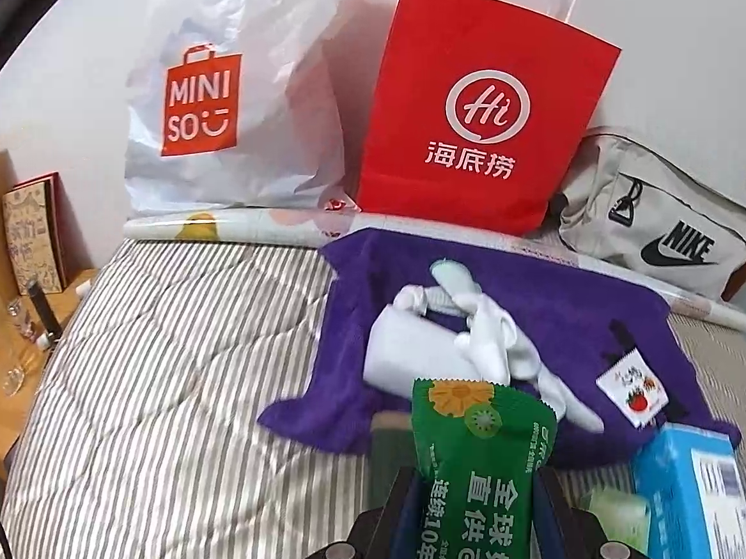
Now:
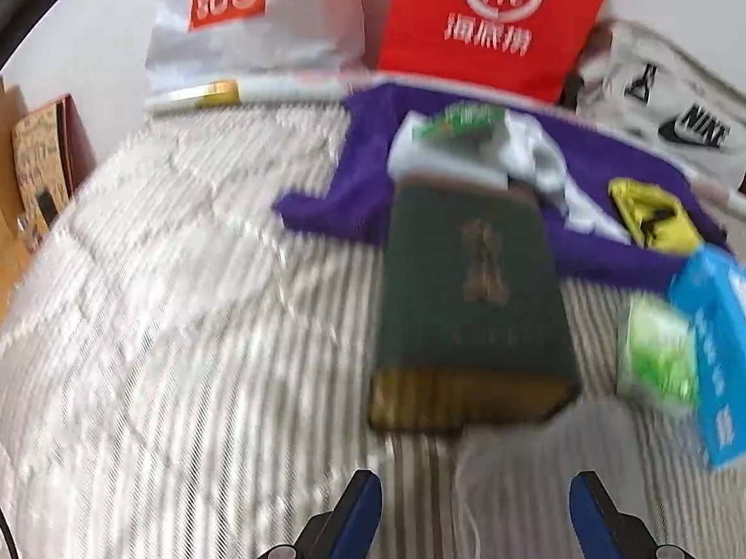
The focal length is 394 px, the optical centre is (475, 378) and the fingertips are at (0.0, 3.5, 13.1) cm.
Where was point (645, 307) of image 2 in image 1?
[606, 496]
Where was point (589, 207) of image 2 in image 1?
[560, 392]
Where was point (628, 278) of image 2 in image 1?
[594, 461]
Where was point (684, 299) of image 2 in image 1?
[647, 474]
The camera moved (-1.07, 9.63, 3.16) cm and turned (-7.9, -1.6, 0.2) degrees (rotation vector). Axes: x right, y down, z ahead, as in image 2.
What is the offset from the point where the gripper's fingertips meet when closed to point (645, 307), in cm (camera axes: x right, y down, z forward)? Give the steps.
In image 1: (606, 496)
Lens distortion: too large to triangulate
Estimated depth: about 24.0 cm
Right of the camera: about 11.2 cm
Down from the camera: about -4.7 cm
From the fingertips = (right, down, depth) - fingertips = (11.2, -4.7, 24.0) - (0.0, 3.5, 13.1) = (11.2, -8.2, 10.9) cm
Between the fingers? no
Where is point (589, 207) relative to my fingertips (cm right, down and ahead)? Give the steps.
In image 1: (560, 392)
Lens distortion: too large to triangulate
Estimated depth: about 26.5 cm
Right of the camera: about 8.4 cm
Down from the camera: about -12.8 cm
From the fingertips = (right, down, depth) - fingertips = (8.4, -12.8, 26.5) - (0.0, 3.5, 13.1) = (8.4, -16.3, 13.4) cm
Between the fingers? no
